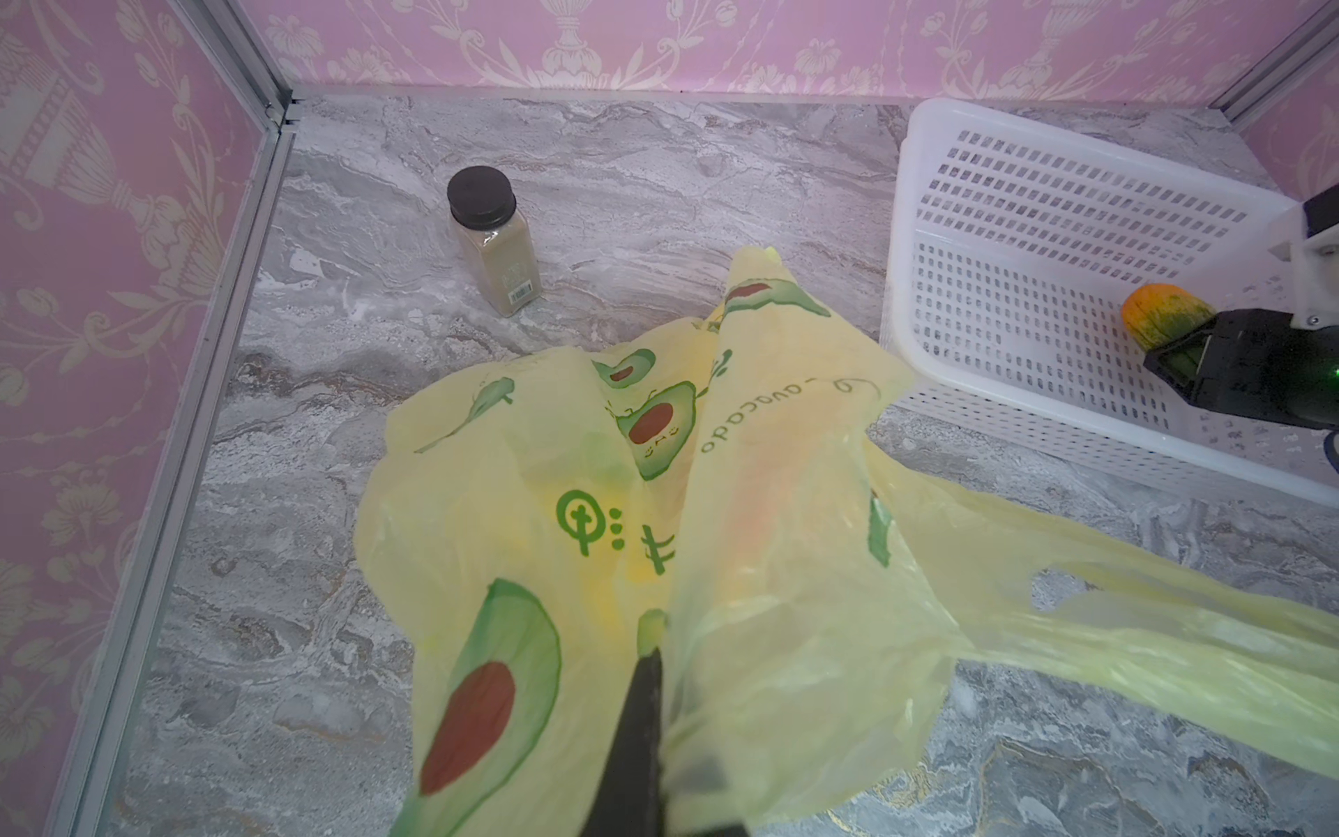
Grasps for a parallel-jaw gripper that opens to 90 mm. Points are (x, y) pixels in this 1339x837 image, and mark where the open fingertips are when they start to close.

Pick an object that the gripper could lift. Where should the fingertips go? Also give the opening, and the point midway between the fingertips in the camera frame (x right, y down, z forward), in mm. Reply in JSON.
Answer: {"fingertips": [[441, 239], [538, 213]], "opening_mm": 70, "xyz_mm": [-126, -125, 341]}

